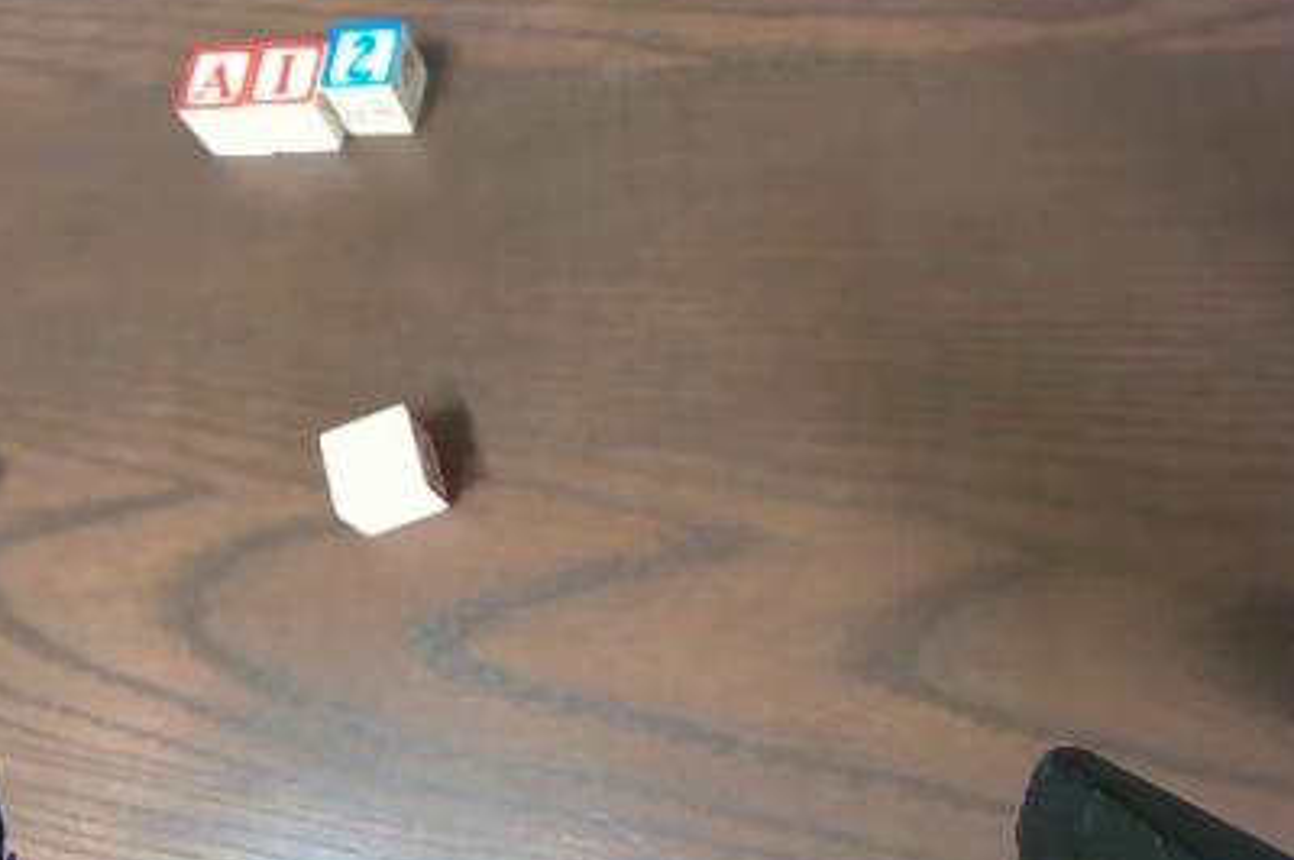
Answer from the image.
Input: How wide do my fingers need to spread to hold the red-faced cube at (257, 111)?
Output: 4.0 centimetres.
Input: Please compute the straight-line distance between the red-faced cube at (257, 111) and the block at (380, 451).
Output: 15.7 centimetres.
Input: How wide is the block at (380, 451) from the gripper's point of view?
Output: 3.5 centimetres.
